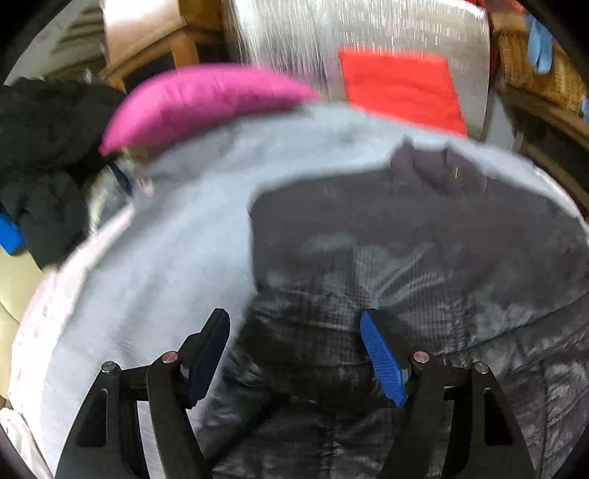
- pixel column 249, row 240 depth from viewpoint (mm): 230
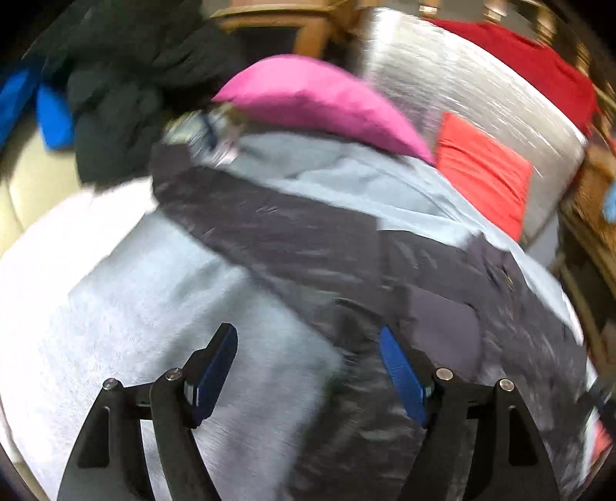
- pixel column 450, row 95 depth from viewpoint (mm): 564
